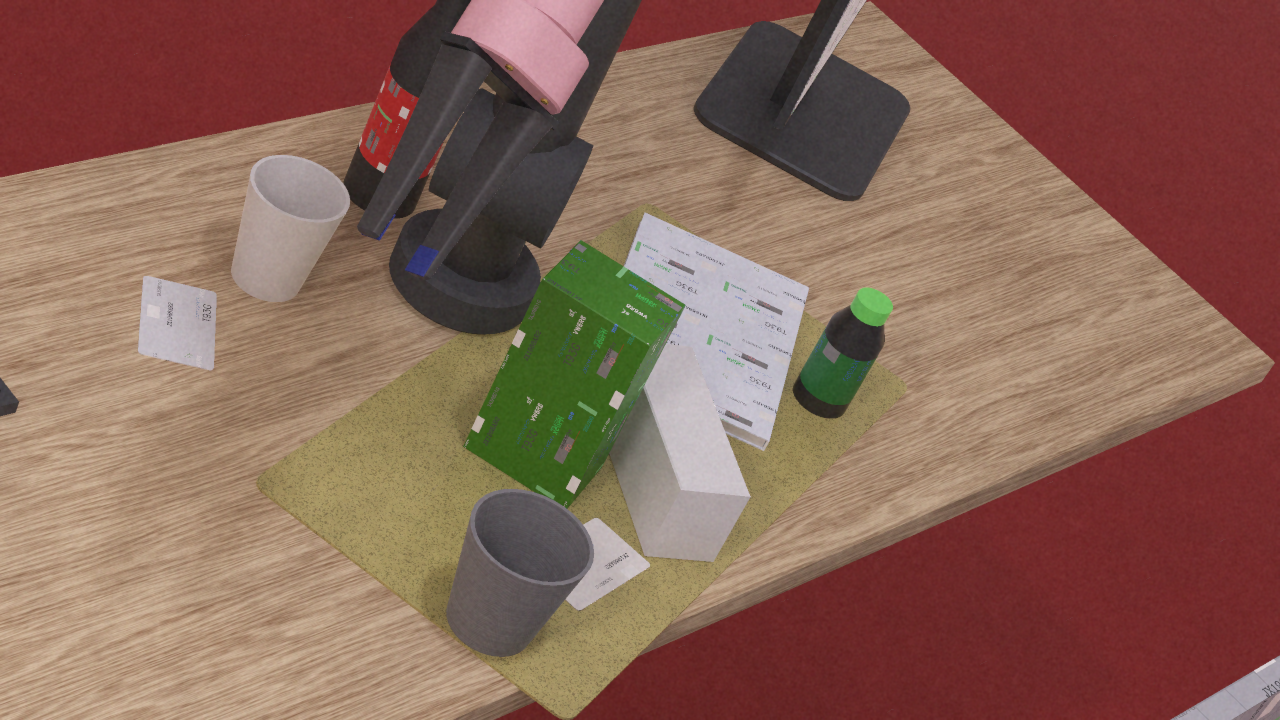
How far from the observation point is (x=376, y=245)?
203.8 centimetres

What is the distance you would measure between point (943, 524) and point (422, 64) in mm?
1418

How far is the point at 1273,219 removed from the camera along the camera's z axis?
13.601ft

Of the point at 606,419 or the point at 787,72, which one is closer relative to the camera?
the point at 606,419

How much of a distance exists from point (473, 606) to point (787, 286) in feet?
1.843

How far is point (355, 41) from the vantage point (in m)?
3.528

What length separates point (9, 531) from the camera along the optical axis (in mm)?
1671

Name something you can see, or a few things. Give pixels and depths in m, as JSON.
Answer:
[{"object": "cup", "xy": [285, 225], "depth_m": 1.883}, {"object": "book", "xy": [726, 321], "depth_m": 2.117}]

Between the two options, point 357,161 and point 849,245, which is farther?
point 849,245

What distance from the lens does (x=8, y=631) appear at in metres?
1.610

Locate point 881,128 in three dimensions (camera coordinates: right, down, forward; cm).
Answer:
(22.2, -21.3, 244.7)

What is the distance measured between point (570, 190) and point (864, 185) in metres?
0.468

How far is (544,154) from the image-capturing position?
6.321ft

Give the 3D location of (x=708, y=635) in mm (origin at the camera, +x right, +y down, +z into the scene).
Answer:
(75, 302, 2916)

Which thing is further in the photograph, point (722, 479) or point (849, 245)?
point (849, 245)

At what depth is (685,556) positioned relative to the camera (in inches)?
74.55

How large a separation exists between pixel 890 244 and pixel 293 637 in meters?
0.814

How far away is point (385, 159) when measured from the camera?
2035 millimetres
